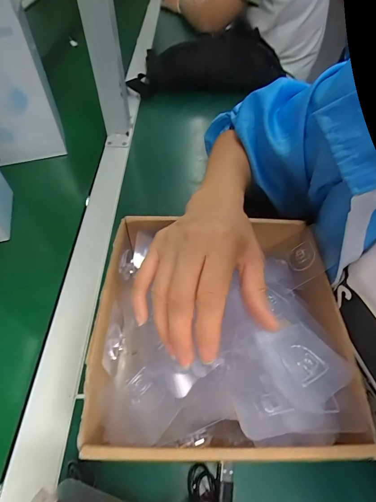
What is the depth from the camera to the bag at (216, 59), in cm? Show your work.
Opposite edges: (136, 92), (271, 47)
Actual span parallel to the image plane ~ 31.1 cm
Span in pixels = sqrt((271 - 136)**2 + (92 - 47)**2) = 142 px
Focal length ~ 280 px
Depth = focal length * actual span / span in pixels = 280 * 31.1 / 142 = 61.3 cm
